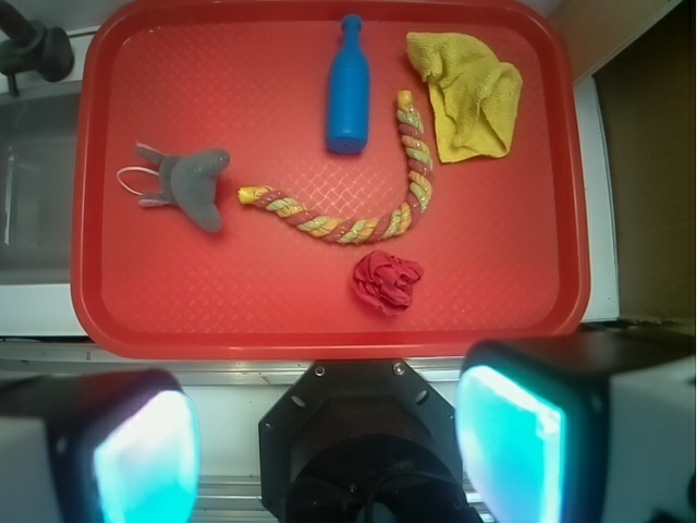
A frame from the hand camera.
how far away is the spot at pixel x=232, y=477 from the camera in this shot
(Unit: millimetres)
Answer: Somewhere near 280 millimetres.
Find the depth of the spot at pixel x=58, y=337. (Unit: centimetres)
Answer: Roughly 28.4 centimetres from the viewpoint.
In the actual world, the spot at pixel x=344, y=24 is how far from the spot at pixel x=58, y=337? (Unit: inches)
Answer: I'd say 13.8 inches.
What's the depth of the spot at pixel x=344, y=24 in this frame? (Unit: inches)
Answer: Estimated at 11.1 inches.
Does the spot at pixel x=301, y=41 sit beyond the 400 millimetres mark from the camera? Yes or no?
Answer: no
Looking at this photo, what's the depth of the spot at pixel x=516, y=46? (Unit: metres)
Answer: The depth is 0.300 metres.
